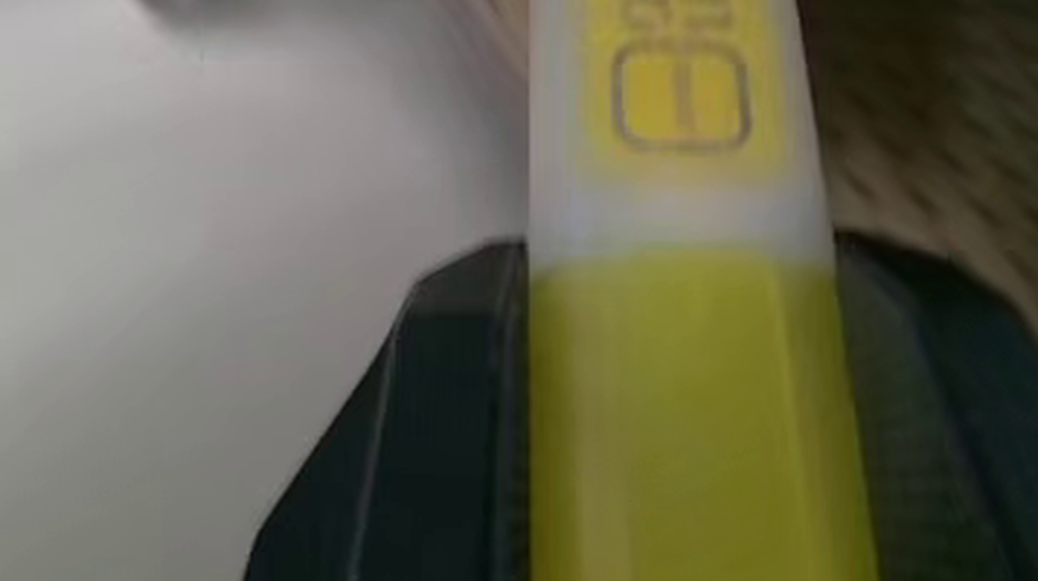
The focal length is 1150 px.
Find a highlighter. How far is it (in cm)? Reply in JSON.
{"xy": [676, 382], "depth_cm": 8.4}
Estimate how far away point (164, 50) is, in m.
0.168
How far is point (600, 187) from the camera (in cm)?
9.3
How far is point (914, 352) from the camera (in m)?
0.075
